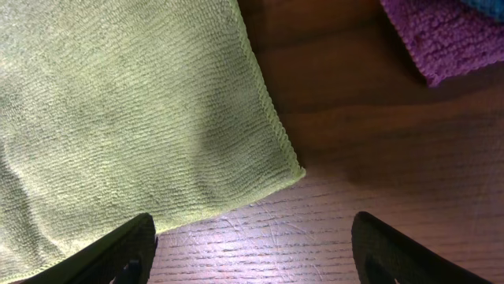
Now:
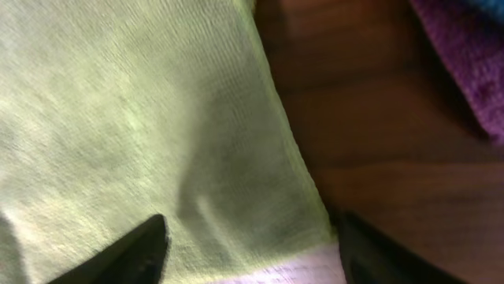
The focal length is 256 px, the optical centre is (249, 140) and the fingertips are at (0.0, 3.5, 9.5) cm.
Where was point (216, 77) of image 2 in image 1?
[202, 36]
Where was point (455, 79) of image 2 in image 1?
[397, 31]
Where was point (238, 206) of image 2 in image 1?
[222, 149]
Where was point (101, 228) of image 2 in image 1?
[102, 178]
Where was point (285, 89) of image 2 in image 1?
[260, 47]
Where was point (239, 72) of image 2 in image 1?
[221, 32]
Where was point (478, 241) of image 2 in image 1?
[420, 168]
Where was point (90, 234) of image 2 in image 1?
[92, 184]
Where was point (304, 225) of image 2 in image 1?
[276, 165]
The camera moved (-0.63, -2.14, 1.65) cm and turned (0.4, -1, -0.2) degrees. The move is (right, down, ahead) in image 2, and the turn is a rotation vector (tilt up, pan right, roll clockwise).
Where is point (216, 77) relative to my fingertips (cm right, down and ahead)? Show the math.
In image 1: (202, 36)
Lens distortion: small
Without the rotation = (202, 36) rotated by (-0.4, 1, 0.2) degrees = (207, 38)
Disparity in y = 38 - 77 = -39 px
Pixels from centre = 38 - 140 = -102 px
Depth = (focal length × move down - pixels from centre × move ahead) / disparity = (256 × (-2.14) - (-102) × 1.65) / (-39) = (-547.84 - (-168.3)) / (-39) = -379.54 / (-39) = 9.7 cm
Right of the camera = (x - centre x) × depth / focal length = (216 - 249) × 9.7 / 256 = -1.3 cm
Down from the camera = (y - centre y) × depth / focal length = (77 - 140) × 9.7 / 256 = -2.4 cm
Offset = (right, down, depth) - fingertips = (-1.3, -2.4, 9.7) - (0.0, 3.5, 9.5) = (-1.3, -5.9, 0.2) cm
Between the fingers? no
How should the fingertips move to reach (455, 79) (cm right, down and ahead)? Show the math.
In image 1: (397, 31)
Lens distortion: small
Without the rotation = (397, 31) rotated by (-0.4, 1, 0.2) degrees = (403, 33)
Disparity in x = 403 - 455 = -52 px
Pixels from centre = 403 - 249 = 154 px
Depth = (focal length × move right - pixels from centre × move ahead) / disparity = (256 × (-0.63) - 154 × 1.65) / (-52) = (-161.28 - 254.1) / (-52) = -415.38 / (-52) = 8.0 cm
Right of the camera = (x - centre x) × depth / focal length = (455 - 249) × 8.0 / 256 = 6.4 cm
Down from the camera = (y - centre y) × depth / focal length = (79 - 140) × 8.0 / 256 = -1.9 cm
Offset = (right, down, depth) - fingertips = (6.4, -1.9, 8.0) - (0.0, 3.5, 9.5) = (6.4, -5.4, -1.5) cm
Between the fingers? no
